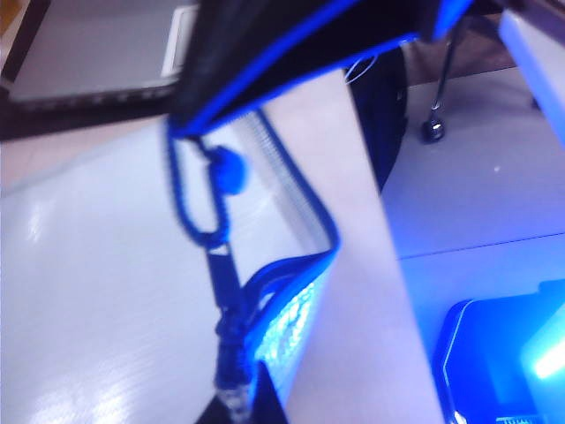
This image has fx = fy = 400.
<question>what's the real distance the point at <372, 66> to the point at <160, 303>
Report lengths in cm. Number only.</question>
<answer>69.8</answer>
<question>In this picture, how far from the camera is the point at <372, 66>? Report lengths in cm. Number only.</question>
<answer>80.1</answer>
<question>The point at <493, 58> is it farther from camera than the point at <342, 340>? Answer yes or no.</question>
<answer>yes</answer>
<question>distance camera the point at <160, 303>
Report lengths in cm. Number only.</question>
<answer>24.6</answer>
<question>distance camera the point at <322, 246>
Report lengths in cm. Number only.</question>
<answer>25.2</answer>
